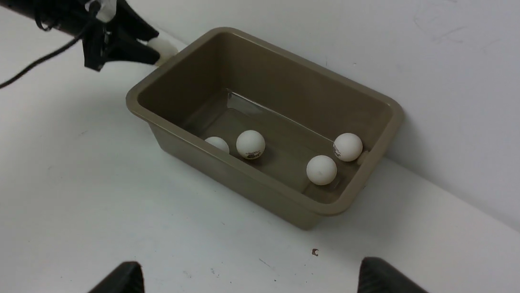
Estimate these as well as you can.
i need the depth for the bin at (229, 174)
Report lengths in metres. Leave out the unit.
0.531
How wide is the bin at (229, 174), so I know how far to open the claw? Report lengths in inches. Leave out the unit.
8.4
